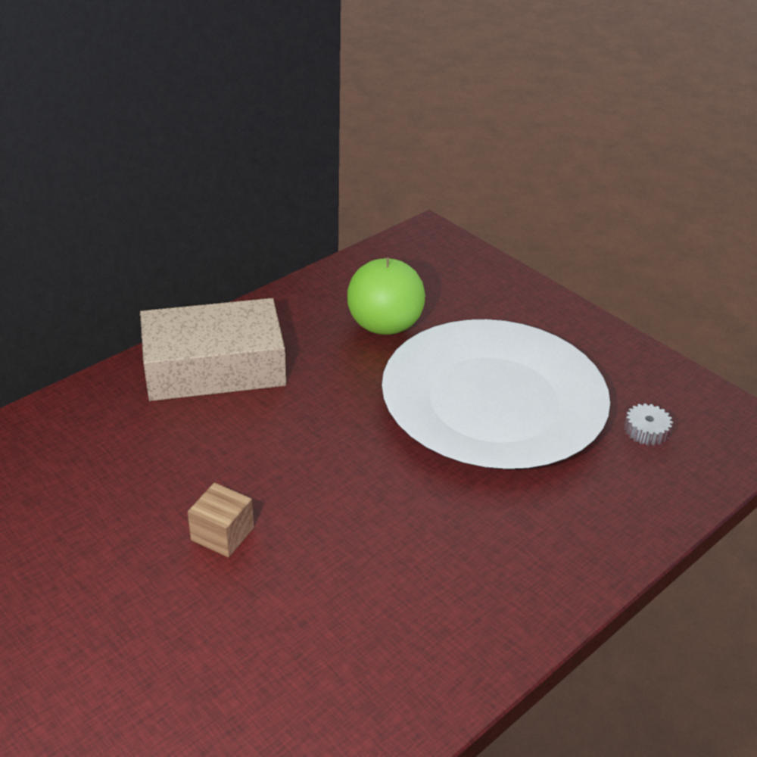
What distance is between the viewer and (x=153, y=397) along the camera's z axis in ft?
3.190

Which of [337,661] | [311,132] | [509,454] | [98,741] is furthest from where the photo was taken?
[311,132]

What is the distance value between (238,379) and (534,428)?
280mm

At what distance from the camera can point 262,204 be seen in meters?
1.316

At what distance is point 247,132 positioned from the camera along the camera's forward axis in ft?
4.066

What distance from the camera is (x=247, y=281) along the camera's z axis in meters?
1.367

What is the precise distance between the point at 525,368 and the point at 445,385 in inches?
3.39

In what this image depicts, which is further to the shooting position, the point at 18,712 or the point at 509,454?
the point at 509,454

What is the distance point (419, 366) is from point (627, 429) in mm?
206

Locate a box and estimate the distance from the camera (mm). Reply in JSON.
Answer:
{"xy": [212, 349], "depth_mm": 962}

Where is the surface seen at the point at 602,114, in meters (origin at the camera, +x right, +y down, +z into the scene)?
(0.640, -0.755, 2.965)

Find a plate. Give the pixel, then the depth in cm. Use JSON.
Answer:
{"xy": [496, 394], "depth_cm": 99.3}

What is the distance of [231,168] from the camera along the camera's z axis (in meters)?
1.250

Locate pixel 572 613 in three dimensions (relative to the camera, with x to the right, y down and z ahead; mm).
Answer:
(150, 182, 803)

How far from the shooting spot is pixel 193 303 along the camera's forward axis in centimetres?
131.9

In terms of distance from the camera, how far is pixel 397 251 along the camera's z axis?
1184 mm

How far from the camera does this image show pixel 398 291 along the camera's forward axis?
1.017 meters

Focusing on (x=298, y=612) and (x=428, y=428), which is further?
(x=428, y=428)

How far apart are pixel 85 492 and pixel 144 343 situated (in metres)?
0.157
